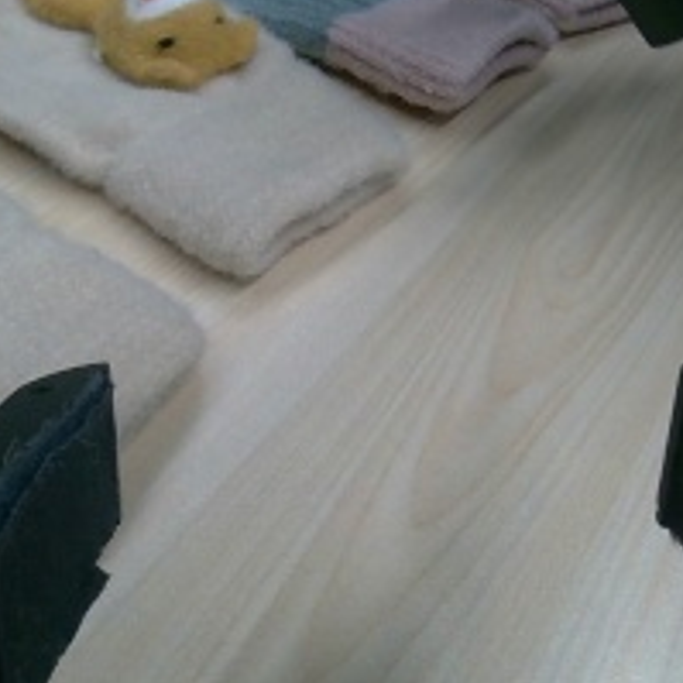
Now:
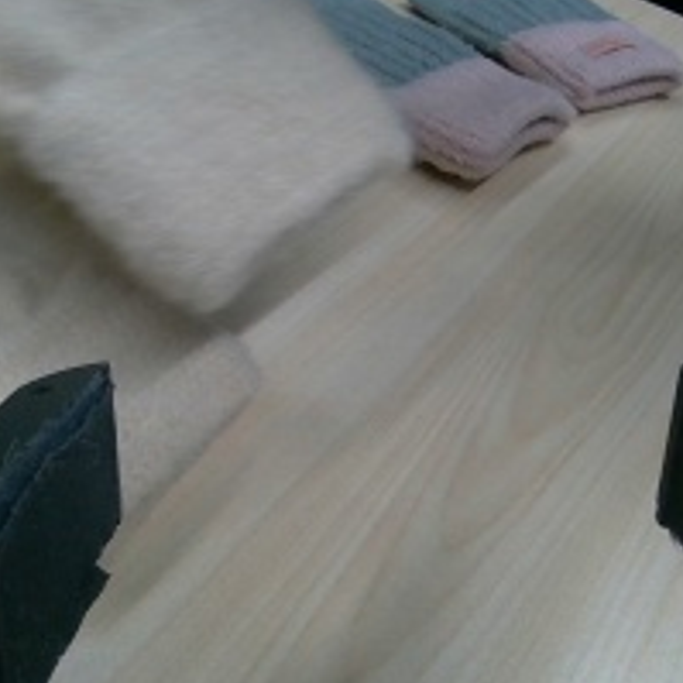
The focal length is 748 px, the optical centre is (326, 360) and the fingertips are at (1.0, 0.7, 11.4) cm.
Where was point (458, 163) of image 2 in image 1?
[427, 93]
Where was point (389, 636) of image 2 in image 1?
[355, 626]
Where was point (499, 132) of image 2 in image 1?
[472, 58]
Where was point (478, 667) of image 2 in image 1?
[455, 657]
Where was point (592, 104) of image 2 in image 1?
[574, 25]
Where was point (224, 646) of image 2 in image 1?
[170, 645]
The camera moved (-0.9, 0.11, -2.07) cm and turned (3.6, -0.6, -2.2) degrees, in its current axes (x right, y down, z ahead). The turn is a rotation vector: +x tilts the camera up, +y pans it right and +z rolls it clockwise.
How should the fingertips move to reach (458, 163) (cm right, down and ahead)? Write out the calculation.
In image 1: (427, 93)
Lens distortion: small
Without the rotation = (427, 93) rotated by (-3.6, 0.6, 2.2) degrees = (442, 149)
Parallax in x = 442 - 458 = -16 px
Pixels from centre = 442 - 326 = 116 px
Depth = (focal length * move right - pixels from centre * move ahead) / parallax = (748 * (-0.9) - 116 * (-2.07)) / (-16) = (-673.2 - (-240.12)) / (-16) = -433.08 / (-16) = 27.1 cm
Right of the camera = (x - centre x) * depth / focal length = (458 - 326) * 27.1 / 748 = 4.8 cm
Down from the camera = (y - centre y) * depth / focal length = (163 - 360) * 27.1 / 748 = -7.1 cm
Offset = (right, down, depth) - fingertips = (4.8, -7.1, 27.1) - (1.0, 0.7, 11.4) = (3.8, -7.8, 15.7) cm
Would closing now pinch that exact spot? no
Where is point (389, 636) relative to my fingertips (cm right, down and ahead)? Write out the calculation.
In image 1: (355, 626)
Lens distortion: small
Without the rotation = (355, 626) rotated by (-3.6, 0.6, 2.2) degrees = (352, 681)
Parallax in y = 681 - 636 = 45 px
Pixels from centre = 681 - 360 = 321 px
Depth = (focal length * move down - pixels from centre * move ahead) / parallax = (748 * 0.11 - 321 * (-2.07)) / 45 = (82.28 - (-664.47)) / 45 = 746.75 / 45 = 16.6 cm
Right of the camera = (x - centre x) * depth / focal length = (389 - 326) * 16.6 / 748 = 1.4 cm
Down from the camera = (y - centre y) * depth / focal length = (636 - 360) * 16.6 / 748 = 6.1 cm
Offset = (right, down, depth) - fingertips = (1.4, 6.1, 16.6) - (1.0, 0.7, 11.4) = (0.4, 5.4, 5.2) cm
Would closing now pinch that exact spot? no
